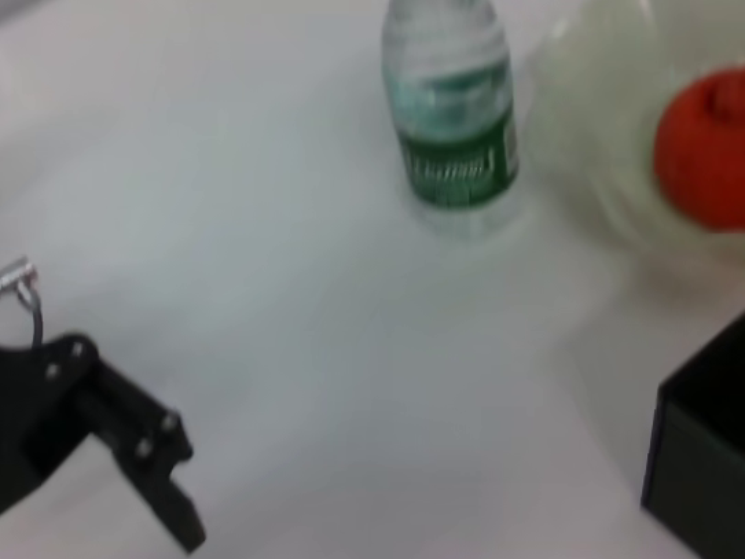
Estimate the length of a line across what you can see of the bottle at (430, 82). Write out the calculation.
Real size ≈ 5.9 cm
Opposite edges: (384, 88), (511, 73)
Size in the image = √((511 - 384)² + (88 - 73)²) = 128 px
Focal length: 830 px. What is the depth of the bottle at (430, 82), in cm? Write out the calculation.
Distance from the camera = focal length × real size / size in the image = 830 × 5.9 / 128 = 38.3 cm
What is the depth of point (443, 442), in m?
0.39
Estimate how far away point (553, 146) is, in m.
0.49
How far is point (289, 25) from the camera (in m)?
0.62
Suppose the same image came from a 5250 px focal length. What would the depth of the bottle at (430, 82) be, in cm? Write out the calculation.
Distance from the camera = focal length × real size / size in the image = 5250 × 5.9 / 128 = 242.0 cm
